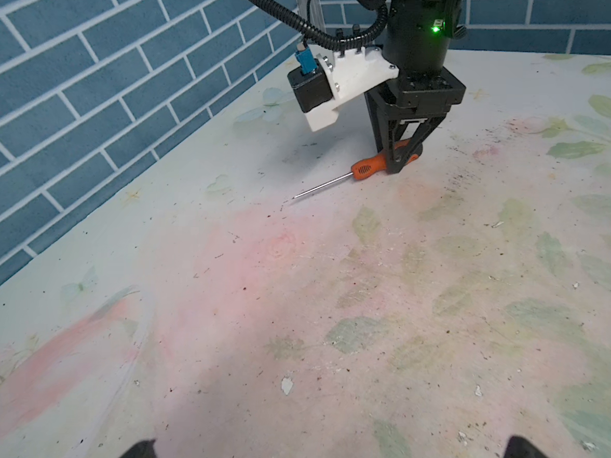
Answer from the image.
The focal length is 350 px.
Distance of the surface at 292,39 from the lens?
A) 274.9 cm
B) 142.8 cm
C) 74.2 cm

C)

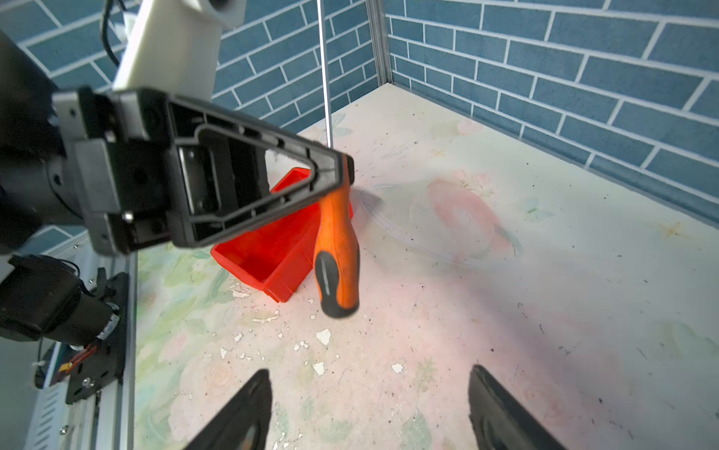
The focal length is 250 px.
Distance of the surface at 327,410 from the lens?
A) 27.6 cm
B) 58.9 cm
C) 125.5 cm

A)

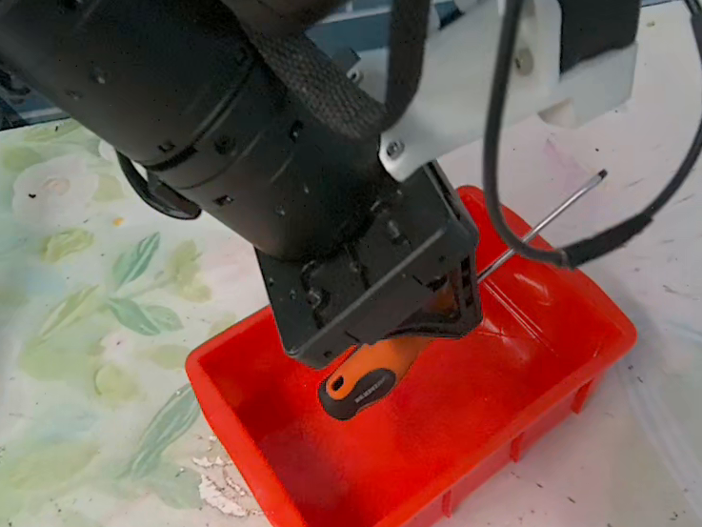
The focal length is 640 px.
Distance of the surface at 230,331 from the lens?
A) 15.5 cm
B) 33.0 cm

B)

